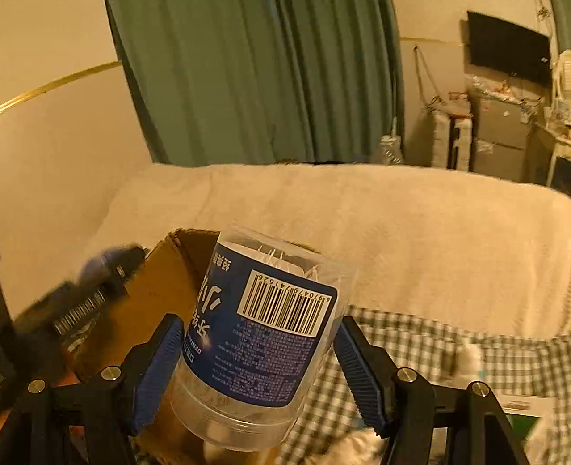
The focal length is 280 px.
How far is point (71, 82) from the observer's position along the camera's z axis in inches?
23.54

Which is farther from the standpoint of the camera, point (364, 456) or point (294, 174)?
point (294, 174)

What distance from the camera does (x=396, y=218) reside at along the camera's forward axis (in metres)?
0.456

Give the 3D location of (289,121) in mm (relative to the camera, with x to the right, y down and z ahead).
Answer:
(48, -907, 2120)

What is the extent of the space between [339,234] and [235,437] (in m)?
0.407

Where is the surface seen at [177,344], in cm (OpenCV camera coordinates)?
(-4.4, 4.6, 9.9)

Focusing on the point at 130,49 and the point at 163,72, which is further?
the point at 163,72

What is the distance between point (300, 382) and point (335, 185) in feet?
1.682

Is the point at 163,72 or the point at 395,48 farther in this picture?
the point at 395,48

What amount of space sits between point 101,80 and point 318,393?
1.082 m

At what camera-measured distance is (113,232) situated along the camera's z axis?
0.628 metres

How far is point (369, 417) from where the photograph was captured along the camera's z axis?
2.81 inches

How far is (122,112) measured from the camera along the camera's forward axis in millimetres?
812

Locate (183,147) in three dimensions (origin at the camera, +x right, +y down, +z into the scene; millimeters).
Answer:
(-460, -400, 1166)

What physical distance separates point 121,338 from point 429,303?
17.32 inches

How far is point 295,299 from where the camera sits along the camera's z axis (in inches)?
3.63

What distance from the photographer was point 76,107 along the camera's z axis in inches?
25.13

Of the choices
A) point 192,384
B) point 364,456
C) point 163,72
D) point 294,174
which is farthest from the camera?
point 163,72

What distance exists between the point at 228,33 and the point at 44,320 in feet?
5.579

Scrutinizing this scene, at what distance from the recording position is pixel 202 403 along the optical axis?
92 millimetres

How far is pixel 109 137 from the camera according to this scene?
780mm

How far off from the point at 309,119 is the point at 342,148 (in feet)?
1.254

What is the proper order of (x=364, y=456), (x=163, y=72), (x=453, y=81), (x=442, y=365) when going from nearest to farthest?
(x=364, y=456) → (x=442, y=365) → (x=163, y=72) → (x=453, y=81)
